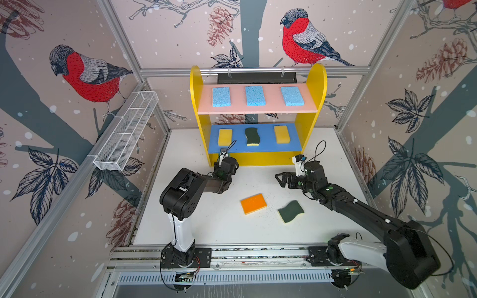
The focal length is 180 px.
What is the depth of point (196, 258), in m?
0.74
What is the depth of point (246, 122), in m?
1.25
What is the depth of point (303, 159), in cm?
75.9
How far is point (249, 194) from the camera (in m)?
0.93
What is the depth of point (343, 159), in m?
1.08
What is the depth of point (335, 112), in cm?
119.2
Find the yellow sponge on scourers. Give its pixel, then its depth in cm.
(282, 135), 97.5 cm
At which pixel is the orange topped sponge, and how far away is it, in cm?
(250, 204), 88.0 cm
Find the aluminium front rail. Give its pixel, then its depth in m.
(139, 258), 0.762 m
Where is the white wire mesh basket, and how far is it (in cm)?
(138, 115), 86.4 cm
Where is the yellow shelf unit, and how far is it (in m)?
(244, 144), 0.954 m
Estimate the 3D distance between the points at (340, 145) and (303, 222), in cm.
57.2
